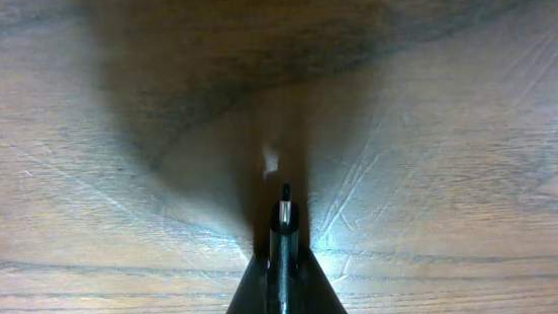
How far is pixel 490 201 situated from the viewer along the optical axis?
0.08m

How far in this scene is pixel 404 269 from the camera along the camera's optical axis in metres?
0.10

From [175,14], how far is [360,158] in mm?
46

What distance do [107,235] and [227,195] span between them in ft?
0.12

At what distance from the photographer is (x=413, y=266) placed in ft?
0.33

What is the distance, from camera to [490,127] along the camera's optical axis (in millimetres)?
69

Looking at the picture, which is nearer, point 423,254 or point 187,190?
point 187,190

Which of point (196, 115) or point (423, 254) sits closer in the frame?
point (196, 115)

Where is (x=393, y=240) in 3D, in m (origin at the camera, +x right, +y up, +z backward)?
(0.032, -0.023, -0.092)

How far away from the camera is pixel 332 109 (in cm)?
6.5

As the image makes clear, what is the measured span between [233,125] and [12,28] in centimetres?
3.9

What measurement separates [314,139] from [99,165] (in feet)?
0.15

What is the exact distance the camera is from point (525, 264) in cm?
10.4

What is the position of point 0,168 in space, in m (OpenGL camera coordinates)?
(-0.061, -0.003, -0.070)

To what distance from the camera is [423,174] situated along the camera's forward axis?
0.08m

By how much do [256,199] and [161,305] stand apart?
61mm

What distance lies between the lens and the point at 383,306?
117 mm

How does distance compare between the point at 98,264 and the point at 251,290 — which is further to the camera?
the point at 98,264

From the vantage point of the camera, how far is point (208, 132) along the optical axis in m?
0.07

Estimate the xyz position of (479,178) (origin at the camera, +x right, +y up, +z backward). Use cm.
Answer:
(4.8, -0.5, -7.9)
